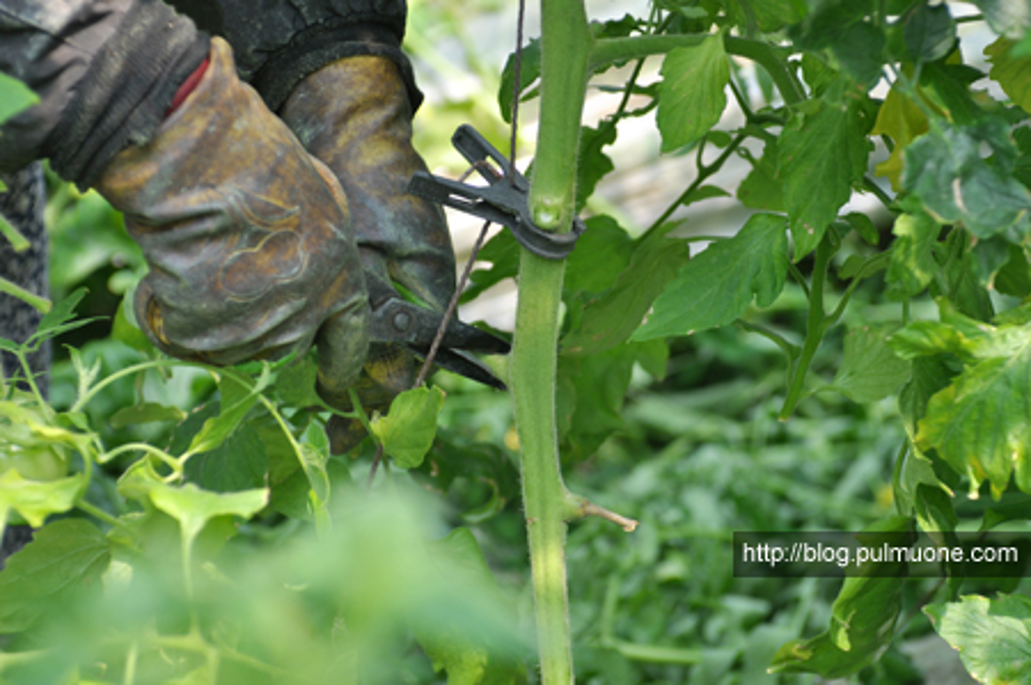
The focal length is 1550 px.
depth at the pruning shears: 0.709 m
the work glove at <381, 202> depth value: 0.726 m
